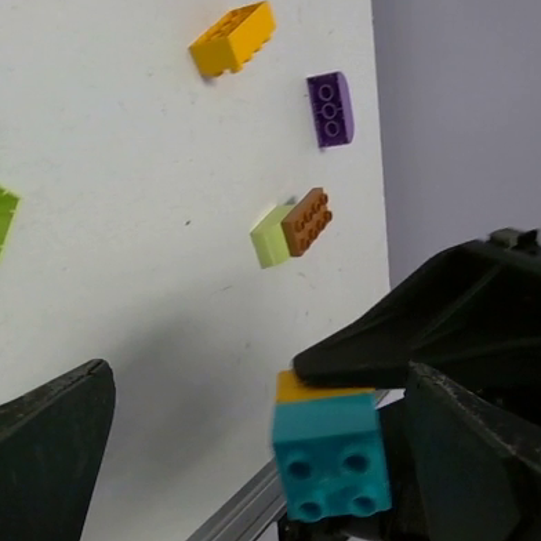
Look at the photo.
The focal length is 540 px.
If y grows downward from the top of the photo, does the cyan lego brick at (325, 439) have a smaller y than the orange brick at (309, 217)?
no
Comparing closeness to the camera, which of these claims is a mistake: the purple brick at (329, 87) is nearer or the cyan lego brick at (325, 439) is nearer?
the purple brick is nearer
